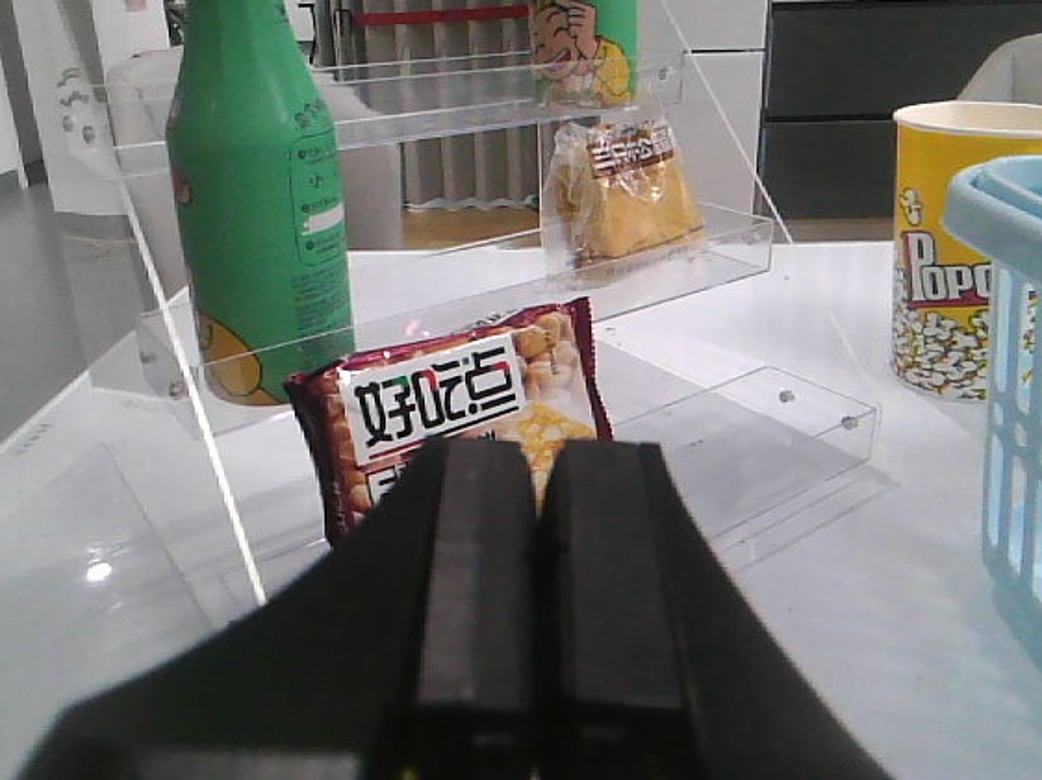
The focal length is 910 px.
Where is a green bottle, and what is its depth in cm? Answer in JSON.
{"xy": [254, 173], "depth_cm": 35.0}
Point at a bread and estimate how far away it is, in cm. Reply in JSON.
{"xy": [625, 193], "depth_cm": 49.6}
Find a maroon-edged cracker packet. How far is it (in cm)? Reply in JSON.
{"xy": [458, 415], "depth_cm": 37.1}
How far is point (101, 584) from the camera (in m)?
0.435
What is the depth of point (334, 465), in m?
0.347
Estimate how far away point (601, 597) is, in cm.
8.1
